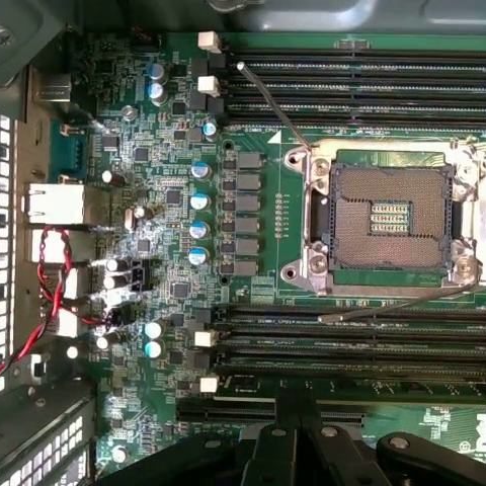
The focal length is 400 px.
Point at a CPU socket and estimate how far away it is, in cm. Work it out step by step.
Pixel: (402, 218)
Edge pixels: (391, 297), (394, 141)
Apparent span = sqrt((394 - 391)^2 + (297 - 141)^2) = 156 px
Physical span: about 7.7 cm
Distance from the camera = focal length * physical span / apparent span = 400 * 7.7 / 156 = 19.7 cm
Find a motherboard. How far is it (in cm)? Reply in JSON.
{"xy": [254, 255], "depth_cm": 19.6}
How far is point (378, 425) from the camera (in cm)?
19.6
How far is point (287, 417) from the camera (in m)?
0.12
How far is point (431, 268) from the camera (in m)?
0.19
